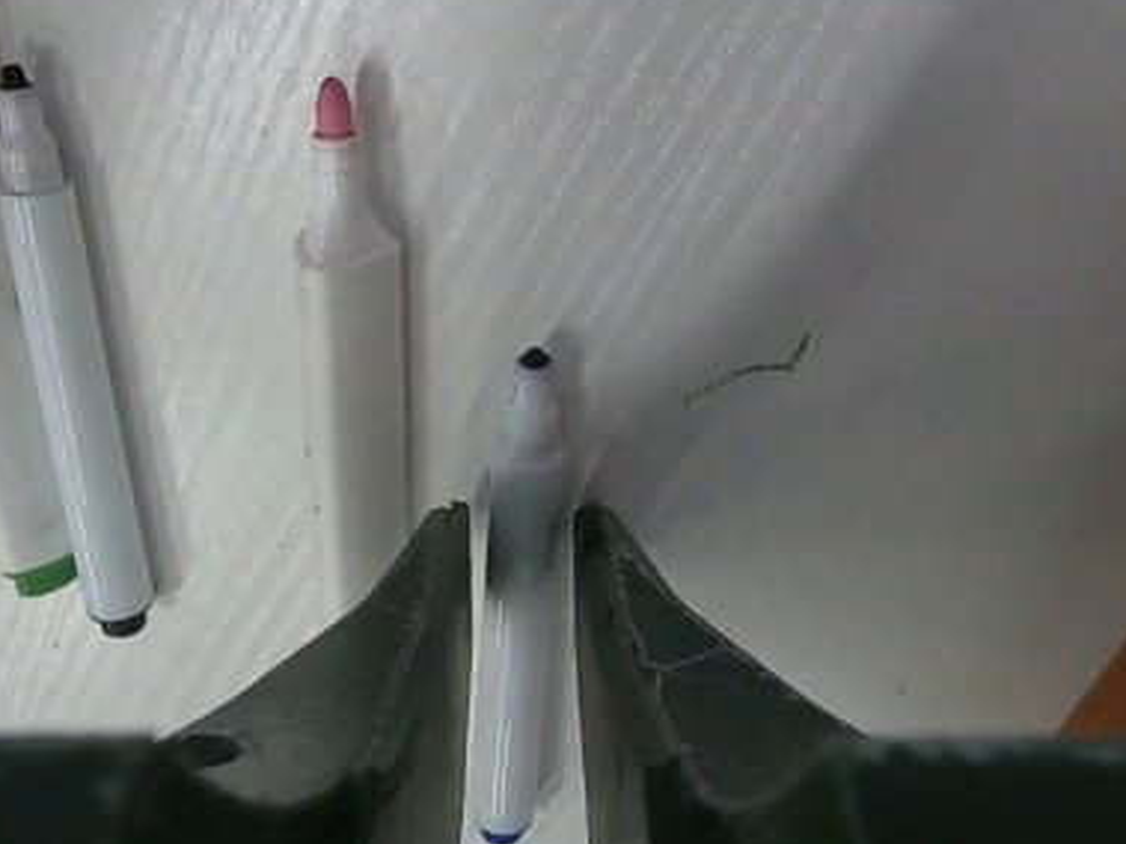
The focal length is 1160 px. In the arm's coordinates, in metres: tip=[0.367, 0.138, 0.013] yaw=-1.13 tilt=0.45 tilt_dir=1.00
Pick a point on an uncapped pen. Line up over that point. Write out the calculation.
Uncapped pen: at (515, 658)
Going straight down, the gripper lands at: (523, 521)
Offset right in the image ≈ -0.001 m
Offset up in the image ≈ -0.021 m
Image right, in the arm's axes = (cos(yaw), sin(yaw)) = (cos(-1.13), sin(-1.13)) = (0.427, -0.904)
Image up, in the arm's axes = (-sin(yaw), cos(yaw)) = (0.904, 0.427)
Move = offset right × image right + offset up × image up = -0.001 × (0.427, -0.904) + (-0.021) × (0.904, 0.427) = (-0.019, -0.008) m
Goal = tip + move = (0.367, 0.138) + (-0.019, -0.008) = (0.348, 0.130) m
Distance to move = √((-0.019)² + (-0.008)²) = 0.021 m
Lined up to begin with (within 0.02 m)? 0.021 ≥ 0.02, so no
